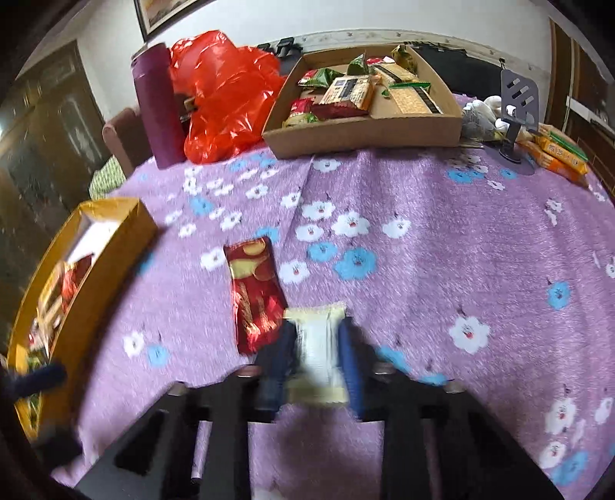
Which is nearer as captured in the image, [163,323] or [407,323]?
[407,323]

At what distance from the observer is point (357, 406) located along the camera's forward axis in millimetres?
66

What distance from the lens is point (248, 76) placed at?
0.739 ft

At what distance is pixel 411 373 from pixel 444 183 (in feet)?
0.539

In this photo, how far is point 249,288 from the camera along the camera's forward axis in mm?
141

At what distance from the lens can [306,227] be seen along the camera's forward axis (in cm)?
17.7

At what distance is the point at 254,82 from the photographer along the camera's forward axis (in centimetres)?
23.2

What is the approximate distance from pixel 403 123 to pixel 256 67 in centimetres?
21.5

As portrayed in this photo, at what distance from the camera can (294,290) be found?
14.7cm

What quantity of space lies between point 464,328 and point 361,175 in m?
0.149

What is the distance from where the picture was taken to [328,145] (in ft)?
0.708

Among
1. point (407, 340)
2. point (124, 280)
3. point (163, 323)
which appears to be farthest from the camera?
point (124, 280)

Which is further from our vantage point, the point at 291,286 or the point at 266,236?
the point at 266,236

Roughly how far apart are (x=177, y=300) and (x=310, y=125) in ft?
0.628

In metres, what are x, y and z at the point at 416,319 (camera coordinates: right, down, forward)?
(0.058, 0.031, 0.122)

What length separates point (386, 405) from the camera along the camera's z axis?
61mm

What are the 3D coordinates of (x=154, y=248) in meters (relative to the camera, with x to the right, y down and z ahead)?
(-0.160, -0.016, 0.200)

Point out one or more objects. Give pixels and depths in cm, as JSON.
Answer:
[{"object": "tall purple bottle", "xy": [159, 104], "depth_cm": 24.2}, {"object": "table", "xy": [442, 269], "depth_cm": 13.7}, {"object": "dark red foil snack bar", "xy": [255, 296], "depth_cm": 13.9}, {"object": "cream-white snack packet", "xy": [316, 346], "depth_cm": 11.1}, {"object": "brown cardboard tray", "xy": [365, 129], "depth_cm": 19.0}, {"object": "crumpled red plastic bag", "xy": [226, 99], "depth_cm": 24.4}]
